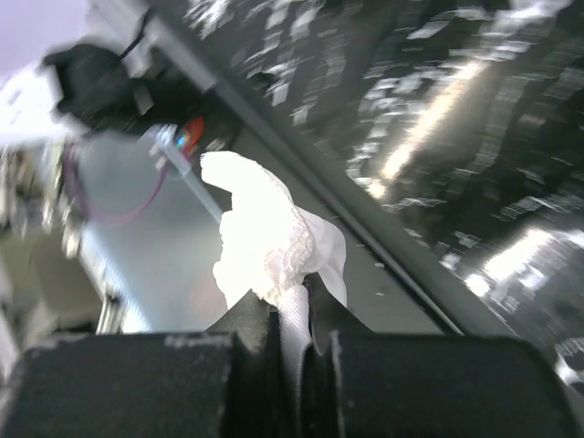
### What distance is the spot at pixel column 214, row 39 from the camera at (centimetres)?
41.0 cm

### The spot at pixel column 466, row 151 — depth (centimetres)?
26.1 cm

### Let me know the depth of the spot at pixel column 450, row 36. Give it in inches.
10.0 in

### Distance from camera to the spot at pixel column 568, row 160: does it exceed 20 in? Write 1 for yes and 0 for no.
0

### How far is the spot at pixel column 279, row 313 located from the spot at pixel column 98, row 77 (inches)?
13.7 in

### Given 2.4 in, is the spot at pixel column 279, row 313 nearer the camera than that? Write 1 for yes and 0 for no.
0

